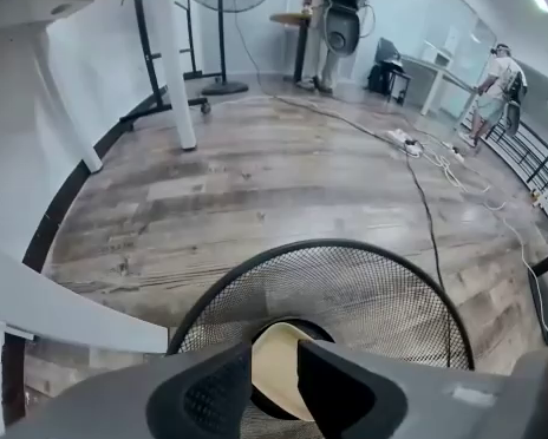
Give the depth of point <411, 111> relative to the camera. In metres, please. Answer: 1.932
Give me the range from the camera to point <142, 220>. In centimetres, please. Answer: 49.1
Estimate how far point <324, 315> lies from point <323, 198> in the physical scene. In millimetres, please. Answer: 362
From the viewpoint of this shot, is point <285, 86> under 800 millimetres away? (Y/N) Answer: N.
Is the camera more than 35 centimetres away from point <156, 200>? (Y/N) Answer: Y.
